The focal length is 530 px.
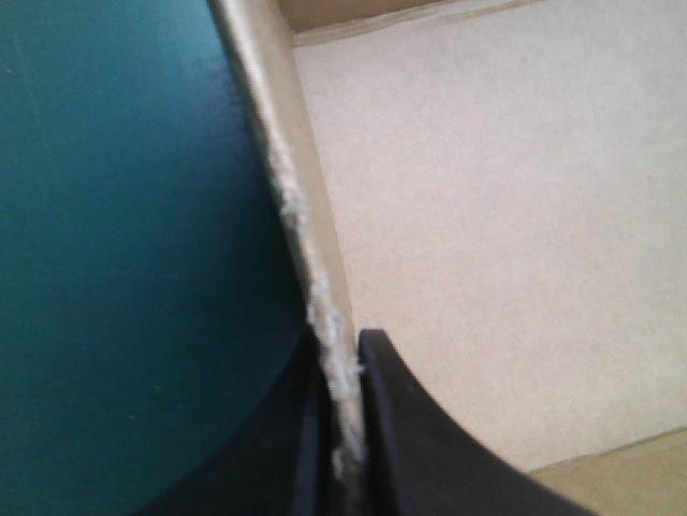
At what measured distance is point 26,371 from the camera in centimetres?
16.9

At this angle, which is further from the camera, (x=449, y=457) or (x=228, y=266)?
(x=228, y=266)

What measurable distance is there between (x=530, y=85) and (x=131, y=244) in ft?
0.46

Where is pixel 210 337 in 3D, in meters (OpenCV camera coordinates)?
(-0.042, 0.034, 0.173)

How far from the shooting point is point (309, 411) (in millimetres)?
83

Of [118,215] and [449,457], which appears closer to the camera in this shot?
[449,457]

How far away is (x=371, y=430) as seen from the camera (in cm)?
8.6

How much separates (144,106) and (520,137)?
0.12 m

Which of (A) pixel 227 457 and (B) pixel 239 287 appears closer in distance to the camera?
(A) pixel 227 457

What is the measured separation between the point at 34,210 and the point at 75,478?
8.9 centimetres

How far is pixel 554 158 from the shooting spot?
181 millimetres

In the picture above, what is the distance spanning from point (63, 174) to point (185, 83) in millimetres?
46

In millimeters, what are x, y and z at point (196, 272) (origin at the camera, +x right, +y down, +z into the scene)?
(-45, 13, 170)

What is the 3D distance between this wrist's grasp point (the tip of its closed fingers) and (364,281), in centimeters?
5.9

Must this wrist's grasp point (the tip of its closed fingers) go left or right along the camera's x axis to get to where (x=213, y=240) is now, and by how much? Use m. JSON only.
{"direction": "left", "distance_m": 0.042}

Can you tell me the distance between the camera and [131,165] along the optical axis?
6.39 inches

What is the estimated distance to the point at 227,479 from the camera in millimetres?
66

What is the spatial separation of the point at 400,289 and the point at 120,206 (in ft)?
0.30

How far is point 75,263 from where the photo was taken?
165 millimetres

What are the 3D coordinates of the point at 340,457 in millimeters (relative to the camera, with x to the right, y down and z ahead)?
(0, 35, 83)

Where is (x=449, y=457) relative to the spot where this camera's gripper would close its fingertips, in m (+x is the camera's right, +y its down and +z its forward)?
(0.013, -0.002, -0.050)

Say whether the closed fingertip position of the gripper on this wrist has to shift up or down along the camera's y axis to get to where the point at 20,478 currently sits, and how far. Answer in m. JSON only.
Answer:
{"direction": "down", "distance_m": 0.049}

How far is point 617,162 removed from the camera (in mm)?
184

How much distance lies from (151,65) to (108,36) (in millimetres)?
14

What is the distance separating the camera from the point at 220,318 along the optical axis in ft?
0.57
